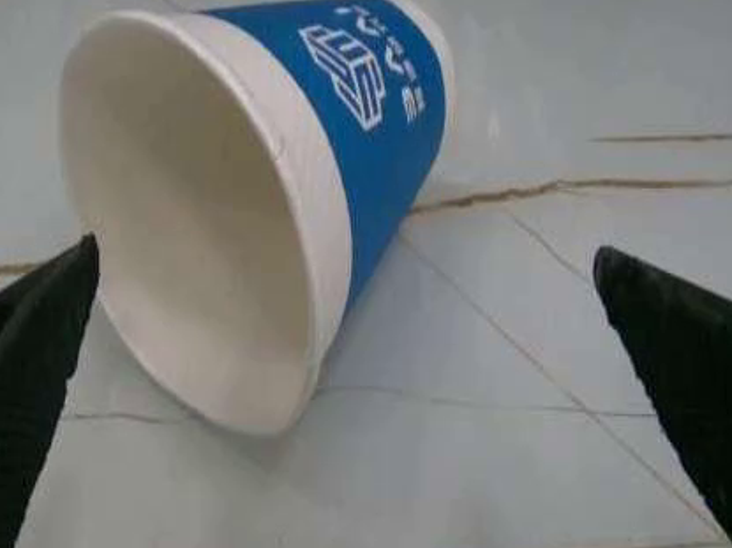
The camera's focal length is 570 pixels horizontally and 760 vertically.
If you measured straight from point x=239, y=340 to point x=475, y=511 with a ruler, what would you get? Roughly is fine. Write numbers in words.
Seventy-five millimetres.

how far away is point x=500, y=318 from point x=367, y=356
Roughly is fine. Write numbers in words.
Forty-nine millimetres.

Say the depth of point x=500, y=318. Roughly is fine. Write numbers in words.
Two hundred seven millimetres.

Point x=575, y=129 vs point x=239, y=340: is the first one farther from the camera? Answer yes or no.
Yes.

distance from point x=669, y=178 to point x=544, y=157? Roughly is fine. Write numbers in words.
Fifty-two millimetres.

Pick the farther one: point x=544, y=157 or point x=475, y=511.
Point x=544, y=157.

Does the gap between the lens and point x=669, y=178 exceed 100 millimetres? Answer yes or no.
Yes.

